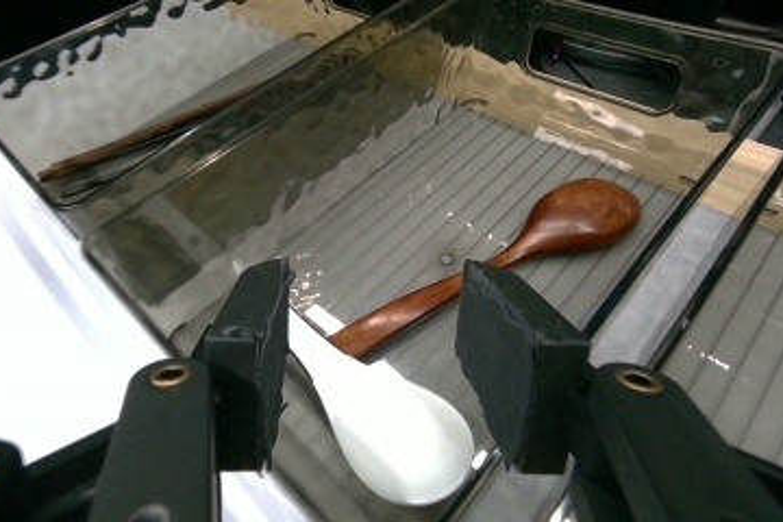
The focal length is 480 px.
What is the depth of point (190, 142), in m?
0.202
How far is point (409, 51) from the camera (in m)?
0.260
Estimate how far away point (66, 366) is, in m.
0.232
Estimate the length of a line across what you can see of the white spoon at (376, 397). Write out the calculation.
Physical size ≈ 3.8 cm
Opposite edges: (340, 446), (396, 371)
Apparent size = √((396 − 340)² + (446 − 371)²) = 94 px
